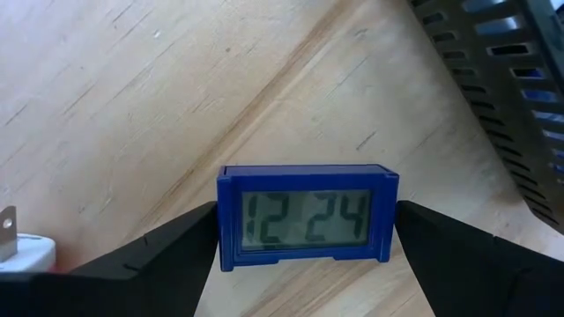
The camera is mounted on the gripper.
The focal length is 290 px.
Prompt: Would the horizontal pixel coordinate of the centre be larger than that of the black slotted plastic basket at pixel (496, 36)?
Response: no

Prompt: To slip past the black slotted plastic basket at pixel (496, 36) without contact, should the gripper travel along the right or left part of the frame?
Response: left

